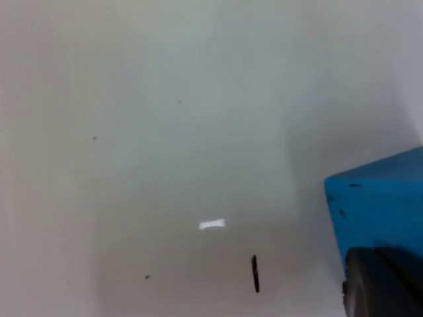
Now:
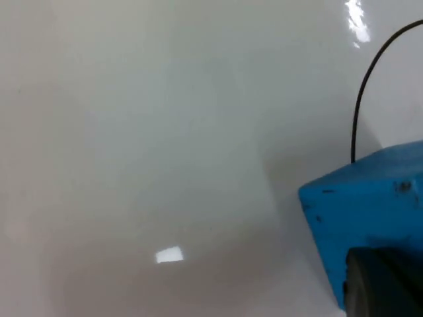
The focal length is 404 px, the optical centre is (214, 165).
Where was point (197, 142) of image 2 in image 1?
[367, 81]
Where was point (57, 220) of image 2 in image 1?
[254, 123]
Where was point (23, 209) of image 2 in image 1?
[231, 108]
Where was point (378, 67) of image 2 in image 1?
out of view
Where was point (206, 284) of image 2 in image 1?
hidden
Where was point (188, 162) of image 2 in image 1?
[357, 97]
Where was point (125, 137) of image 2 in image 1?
[311, 64]
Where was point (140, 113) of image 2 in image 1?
[325, 45]
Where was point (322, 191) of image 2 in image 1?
moved
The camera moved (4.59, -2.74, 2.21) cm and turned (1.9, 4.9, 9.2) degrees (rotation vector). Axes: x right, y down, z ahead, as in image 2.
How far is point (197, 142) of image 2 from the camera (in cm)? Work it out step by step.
Match in image 1: (367, 81)
Lens distortion: small
Without the rotation = (367, 81) rotated by (-1.9, -4.9, -9.2) degrees = (314, 77)
Shift in x = 314 − 197 = 117 px
Pixels from centre = 314 − 214 = 100 px
Depth = (focal length × move right − pixels from centre × move ahead) ÷ shift = (404 × 4.59 − 100 × 2.21) ÷ 117 = (1854.36 − 221) ÷ 117 = 1633.36 ÷ 117 = 14.0 cm
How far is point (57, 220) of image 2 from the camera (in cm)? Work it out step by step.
Match in image 1: (254, 123)
Lens distortion: small
Without the rotation = (254, 123) rotated by (-1.9, -4.9, -9.2) degrees = (213, 134)
Shift in x = 213 − 57 = 156 px
Pixels from centre = 213 − 214 = -1 px
Depth = (focal length × move right − pixels from centre × move ahead) ÷ shift = (404 × 4.59 − (-1) × 2.21) ÷ 156 = (1854.36 − (-2.21)) ÷ 156 = 1856.57 ÷ 156 = 11.9 cm
